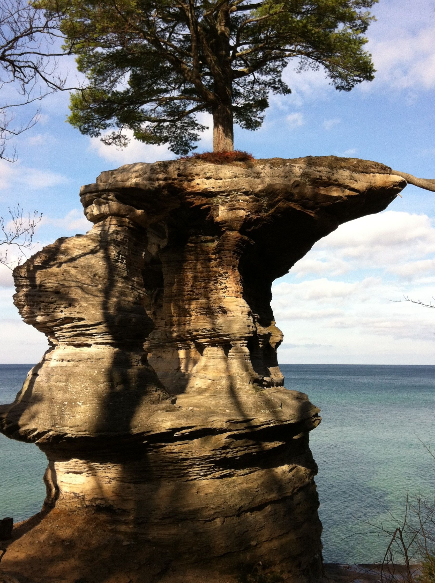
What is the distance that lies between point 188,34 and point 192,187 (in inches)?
207

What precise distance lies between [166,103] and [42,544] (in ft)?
37.2

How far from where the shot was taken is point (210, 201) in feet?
34.0

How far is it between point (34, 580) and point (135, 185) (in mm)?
7018

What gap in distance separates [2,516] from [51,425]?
11745mm

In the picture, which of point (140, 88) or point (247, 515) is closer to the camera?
point (247, 515)

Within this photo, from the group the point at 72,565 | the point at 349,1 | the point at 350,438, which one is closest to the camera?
the point at 72,565

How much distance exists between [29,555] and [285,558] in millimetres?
4606

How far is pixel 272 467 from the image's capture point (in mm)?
9248

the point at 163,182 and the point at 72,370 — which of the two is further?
the point at 163,182

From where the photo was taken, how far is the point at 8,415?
8.02 m

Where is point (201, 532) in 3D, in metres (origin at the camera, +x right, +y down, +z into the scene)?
(-0.27, 4.14, 8.15)

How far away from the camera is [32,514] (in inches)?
685

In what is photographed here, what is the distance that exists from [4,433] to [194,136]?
10399mm

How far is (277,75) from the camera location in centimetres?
1411

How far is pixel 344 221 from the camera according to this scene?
11.8 m

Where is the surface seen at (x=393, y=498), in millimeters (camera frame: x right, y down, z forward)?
(7127, 8408, 19316)

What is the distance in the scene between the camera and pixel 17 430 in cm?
793

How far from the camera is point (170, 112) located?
13.9 metres

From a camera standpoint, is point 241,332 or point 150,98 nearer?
point 241,332

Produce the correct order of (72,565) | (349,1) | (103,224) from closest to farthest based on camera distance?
(72,565) < (103,224) < (349,1)

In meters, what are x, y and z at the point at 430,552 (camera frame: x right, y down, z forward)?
(4.32, 5.29, 9.68)

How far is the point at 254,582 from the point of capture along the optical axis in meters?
8.43
